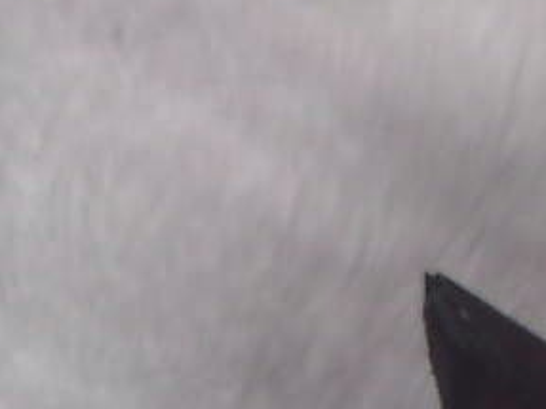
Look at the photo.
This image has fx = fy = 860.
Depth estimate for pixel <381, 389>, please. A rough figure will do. 25 centimetres.
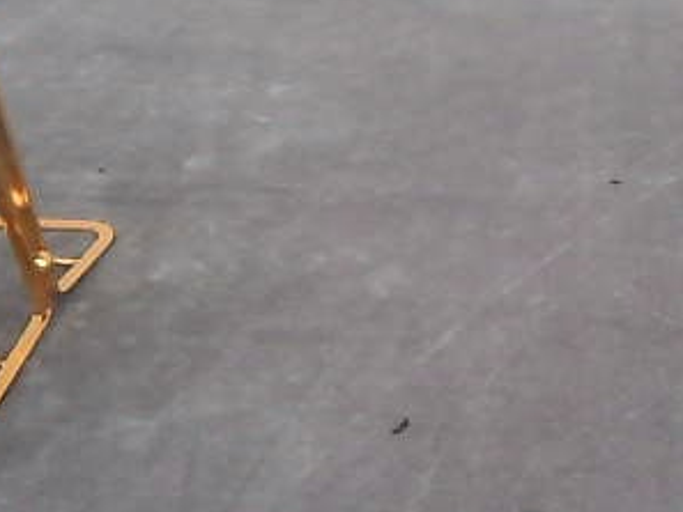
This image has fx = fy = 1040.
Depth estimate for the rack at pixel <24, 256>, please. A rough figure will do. 36 centimetres.
